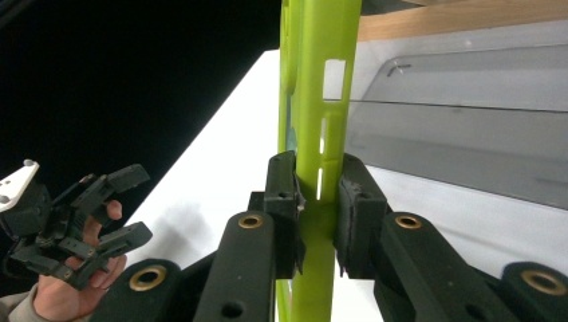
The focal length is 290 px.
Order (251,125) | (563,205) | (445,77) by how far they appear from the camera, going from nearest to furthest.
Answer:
1. (563,205)
2. (445,77)
3. (251,125)

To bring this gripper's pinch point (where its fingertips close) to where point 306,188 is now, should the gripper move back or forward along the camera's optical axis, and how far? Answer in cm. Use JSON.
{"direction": "back", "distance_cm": 2.5}

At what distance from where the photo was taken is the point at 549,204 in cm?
19.6

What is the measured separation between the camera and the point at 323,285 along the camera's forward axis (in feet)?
0.30

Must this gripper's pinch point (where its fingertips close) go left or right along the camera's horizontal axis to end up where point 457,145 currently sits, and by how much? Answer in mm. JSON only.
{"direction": "right", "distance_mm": 119}

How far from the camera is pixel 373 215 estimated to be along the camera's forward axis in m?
0.08

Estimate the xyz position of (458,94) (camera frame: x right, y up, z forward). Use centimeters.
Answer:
(17.5, 6.6, 28.9)

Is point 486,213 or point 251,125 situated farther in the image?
point 251,125

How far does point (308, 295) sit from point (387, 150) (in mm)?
207

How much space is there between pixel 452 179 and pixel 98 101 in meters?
0.93

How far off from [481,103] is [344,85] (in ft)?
0.85

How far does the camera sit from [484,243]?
0.21m

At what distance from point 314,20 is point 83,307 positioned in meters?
0.39

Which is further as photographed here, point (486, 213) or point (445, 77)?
point (445, 77)

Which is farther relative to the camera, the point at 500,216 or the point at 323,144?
the point at 500,216

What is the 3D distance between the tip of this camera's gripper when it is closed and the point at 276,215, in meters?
0.04

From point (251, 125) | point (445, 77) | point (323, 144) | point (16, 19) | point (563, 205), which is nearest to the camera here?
point (323, 144)

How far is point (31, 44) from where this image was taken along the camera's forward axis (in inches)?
29.52

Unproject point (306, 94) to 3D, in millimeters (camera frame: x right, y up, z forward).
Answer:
(6, 18, 78)

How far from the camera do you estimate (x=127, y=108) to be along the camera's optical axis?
35.18 inches

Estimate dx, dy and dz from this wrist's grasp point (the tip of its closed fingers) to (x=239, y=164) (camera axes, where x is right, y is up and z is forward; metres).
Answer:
(-0.073, 0.001, 0.309)

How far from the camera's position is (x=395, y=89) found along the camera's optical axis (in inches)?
13.39

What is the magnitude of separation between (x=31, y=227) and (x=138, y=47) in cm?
77.0

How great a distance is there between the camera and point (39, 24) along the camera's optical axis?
0.75 m

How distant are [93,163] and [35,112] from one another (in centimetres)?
18.8

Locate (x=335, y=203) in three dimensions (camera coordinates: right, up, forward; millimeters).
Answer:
(16, -13, 88)

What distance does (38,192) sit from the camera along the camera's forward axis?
28.8 cm
